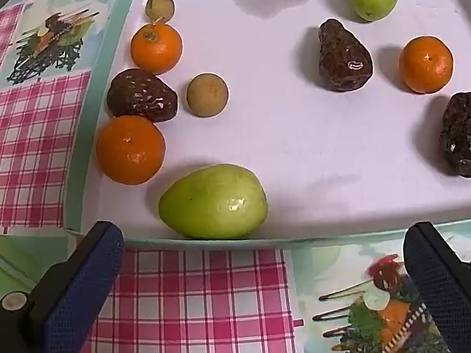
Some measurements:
Suppose the right arm holds the green fruit at column 221, row 200 and the left arm holds the tray at column 343, row 165, each across its width. Which arm has its fingers farther apart, left arm or right arm?
left arm
Suppose the tray at column 343, row 165 exactly fills one box and the green fruit at column 221, row 200 exactly fills another. Which box holds the tray at column 343, row 165, the smaller box or the bigger box?
the bigger box
